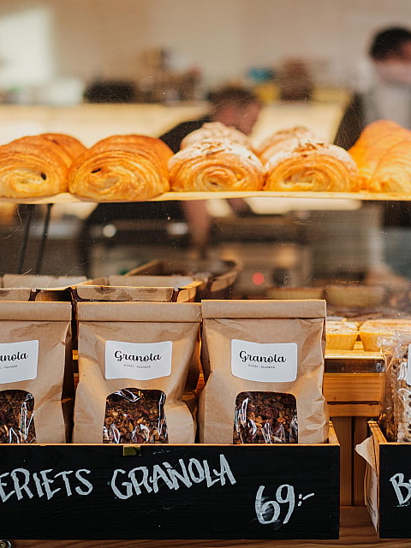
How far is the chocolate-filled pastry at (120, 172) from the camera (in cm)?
219.5
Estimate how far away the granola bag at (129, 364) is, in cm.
159.8
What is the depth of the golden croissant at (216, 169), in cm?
221.1
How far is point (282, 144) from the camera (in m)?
2.416
